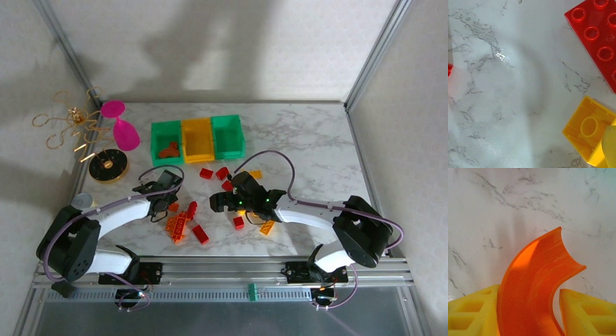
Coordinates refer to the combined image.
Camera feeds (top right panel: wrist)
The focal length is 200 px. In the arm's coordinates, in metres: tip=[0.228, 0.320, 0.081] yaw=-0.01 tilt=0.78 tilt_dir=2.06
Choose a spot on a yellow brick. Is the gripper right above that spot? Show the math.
Yellow brick: pixel (587, 130)
Spot straight below the gripper: (543, 124)
Offset right in the image ≈ 0.033 m
Offset up in the image ≈ -0.002 m
Image right, in the arm's axes = (cos(yaw), sin(yaw)) = (cos(-0.01), sin(-0.01)) = (1.000, -0.010)
Image up, in the arm's axes = (-sin(yaw), cos(yaw)) = (0.010, 1.000)
Move = offset right × image right + offset up × image up = 0.033 × (1.000, -0.010) + (-0.002) × (0.010, 1.000) = (0.033, -0.002) m
New position = tip + move = (0.228, 0.320) + (0.033, -0.002) = (0.261, 0.318) m
Length of the move = √(0.033² + (-0.002)²) = 0.033 m
Lined up (within 0.02 m)? 0.033 ≥ 0.02, so no
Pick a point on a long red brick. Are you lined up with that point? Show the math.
Long red brick: pixel (615, 40)
Spot straight below the gripper: (543, 124)
Offset right in the image ≈ 0.053 m
Offset up in the image ≈ 0.054 m
Image right, in the arm's axes = (cos(yaw), sin(yaw)) = (cos(-0.01), sin(-0.01)) = (1.000, -0.010)
Image up, in the arm's axes = (-sin(yaw), cos(yaw)) = (0.010, 1.000)
Move = offset right × image right + offset up × image up = 0.053 × (1.000, -0.010) + 0.054 × (0.010, 1.000) = (0.054, 0.053) m
New position = tip + move = (0.228, 0.320) + (0.054, 0.053) = (0.282, 0.373) m
Length of the move = √(0.054² + 0.053²) = 0.076 m
Lined up (within 0.02 m)? 0.076 ≥ 0.02, so no
